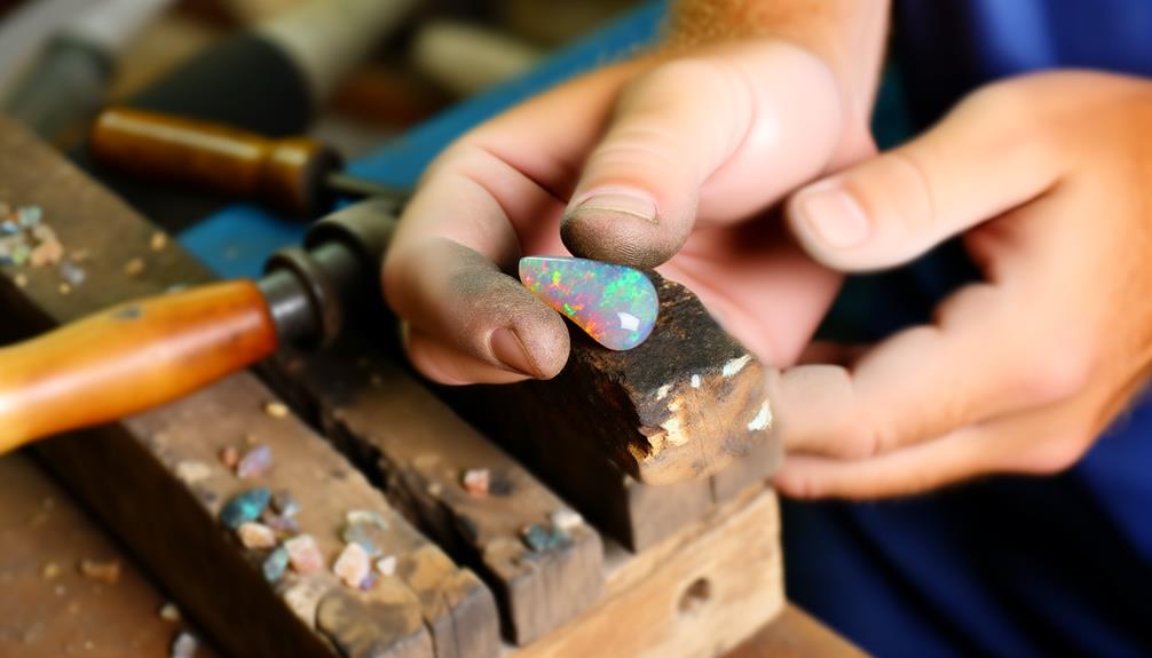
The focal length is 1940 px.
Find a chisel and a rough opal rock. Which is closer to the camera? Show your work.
Chisel: pixel (229, 160), depth ~ 54.0 cm
Rough opal rock: pixel (596, 296), depth ~ 33.9 cm
Depths: 33.9 < 54.0
Answer: rough opal rock
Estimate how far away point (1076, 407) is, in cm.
46.4
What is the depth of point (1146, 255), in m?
0.451
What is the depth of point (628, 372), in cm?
33.5
